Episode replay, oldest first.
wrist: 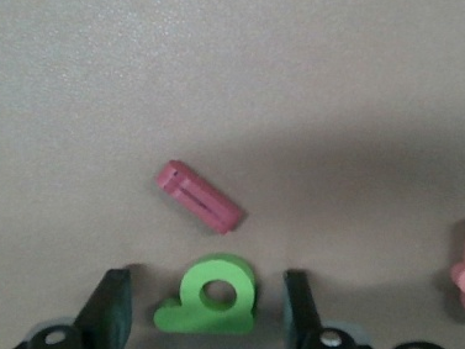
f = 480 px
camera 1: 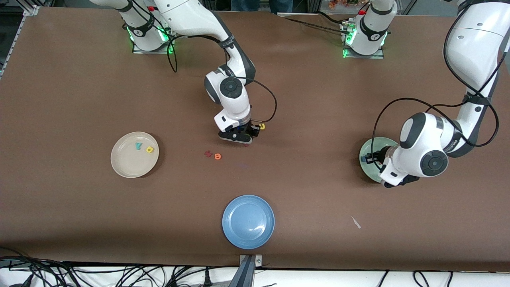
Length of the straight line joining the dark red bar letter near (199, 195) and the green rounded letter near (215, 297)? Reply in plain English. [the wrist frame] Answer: Straight line: 37 millimetres.
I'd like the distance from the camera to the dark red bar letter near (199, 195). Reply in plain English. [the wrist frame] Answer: 149 millimetres from the camera.
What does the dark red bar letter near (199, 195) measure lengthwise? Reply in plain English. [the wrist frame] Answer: close to 29 millimetres
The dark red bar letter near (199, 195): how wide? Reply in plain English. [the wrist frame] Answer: Probably around 11 millimetres.
